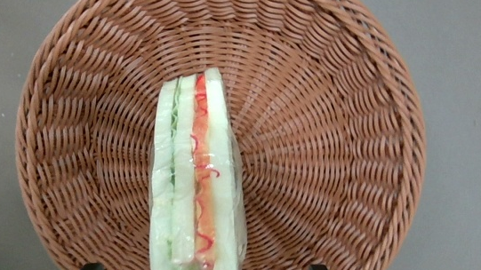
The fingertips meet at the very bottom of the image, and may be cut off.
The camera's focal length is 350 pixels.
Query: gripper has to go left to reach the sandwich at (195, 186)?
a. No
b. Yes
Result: b. Yes
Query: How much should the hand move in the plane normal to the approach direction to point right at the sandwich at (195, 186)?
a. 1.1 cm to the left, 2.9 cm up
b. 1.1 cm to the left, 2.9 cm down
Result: a. 1.1 cm to the left, 2.9 cm up
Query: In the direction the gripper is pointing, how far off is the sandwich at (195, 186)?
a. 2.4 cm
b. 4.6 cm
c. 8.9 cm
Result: b. 4.6 cm
